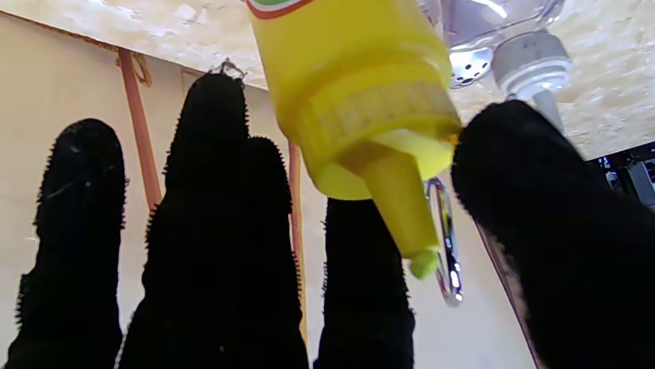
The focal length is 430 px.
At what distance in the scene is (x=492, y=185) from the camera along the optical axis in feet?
0.22

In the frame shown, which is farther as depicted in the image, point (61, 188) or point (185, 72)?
point (185, 72)

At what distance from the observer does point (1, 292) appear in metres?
0.20

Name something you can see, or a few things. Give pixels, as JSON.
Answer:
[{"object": "yellow mustard bottle", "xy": [337, 43]}]

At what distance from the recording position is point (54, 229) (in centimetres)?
8.0

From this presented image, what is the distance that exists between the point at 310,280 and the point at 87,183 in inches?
11.18

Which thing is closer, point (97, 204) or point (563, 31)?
point (97, 204)

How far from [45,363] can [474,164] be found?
0.08 meters

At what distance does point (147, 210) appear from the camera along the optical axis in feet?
0.92

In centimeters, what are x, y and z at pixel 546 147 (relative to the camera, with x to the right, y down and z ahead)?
(3.2, -0.6, 6.7)

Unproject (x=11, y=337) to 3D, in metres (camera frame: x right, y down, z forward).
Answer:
(-0.150, 0.073, 0.194)

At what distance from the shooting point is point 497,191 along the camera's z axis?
0.07 metres

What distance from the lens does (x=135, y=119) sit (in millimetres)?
295

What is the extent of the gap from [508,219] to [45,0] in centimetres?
28.8

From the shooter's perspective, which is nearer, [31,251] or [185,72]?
[31,251]

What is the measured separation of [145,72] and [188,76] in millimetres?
41

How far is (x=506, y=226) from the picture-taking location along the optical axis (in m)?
0.07

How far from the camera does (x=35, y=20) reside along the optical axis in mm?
251
